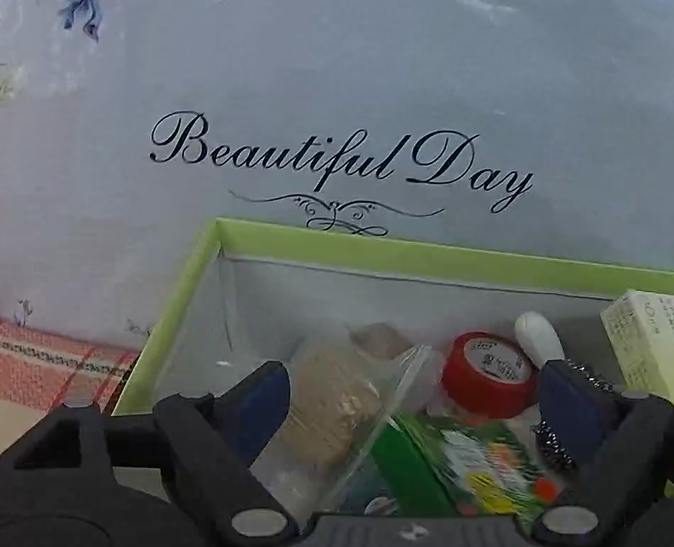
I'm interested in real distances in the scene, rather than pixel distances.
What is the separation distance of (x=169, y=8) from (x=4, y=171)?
13.2 cm

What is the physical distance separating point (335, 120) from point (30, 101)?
0.498 ft

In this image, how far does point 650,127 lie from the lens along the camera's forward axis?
0.199 metres

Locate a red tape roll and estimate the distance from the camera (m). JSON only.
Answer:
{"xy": [483, 370], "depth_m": 0.238}

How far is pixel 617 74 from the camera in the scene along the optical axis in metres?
0.188

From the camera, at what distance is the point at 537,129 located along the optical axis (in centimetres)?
20.7

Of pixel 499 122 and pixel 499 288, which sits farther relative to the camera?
pixel 499 288

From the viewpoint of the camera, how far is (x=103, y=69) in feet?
0.677

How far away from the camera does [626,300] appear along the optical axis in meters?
0.231

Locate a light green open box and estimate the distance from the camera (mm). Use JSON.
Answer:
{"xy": [435, 257], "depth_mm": 242}

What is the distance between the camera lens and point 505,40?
0.614ft

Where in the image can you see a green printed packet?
[478,462]

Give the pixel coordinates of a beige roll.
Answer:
(335, 399)

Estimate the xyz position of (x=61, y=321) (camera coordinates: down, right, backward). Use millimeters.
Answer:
(32, -177, -303)

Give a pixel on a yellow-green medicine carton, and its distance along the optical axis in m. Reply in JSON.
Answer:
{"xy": [667, 349], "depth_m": 0.208}

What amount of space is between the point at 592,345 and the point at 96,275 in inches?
10.76

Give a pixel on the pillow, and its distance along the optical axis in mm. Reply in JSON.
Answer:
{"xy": [349, 80], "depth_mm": 203}

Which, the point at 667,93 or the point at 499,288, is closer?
the point at 667,93

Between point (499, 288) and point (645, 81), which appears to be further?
point (499, 288)

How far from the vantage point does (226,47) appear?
0.199 meters

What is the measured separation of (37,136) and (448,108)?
0.198 meters

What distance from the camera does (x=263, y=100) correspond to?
212 mm

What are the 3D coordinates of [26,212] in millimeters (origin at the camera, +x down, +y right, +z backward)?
(-30, -173, -254)
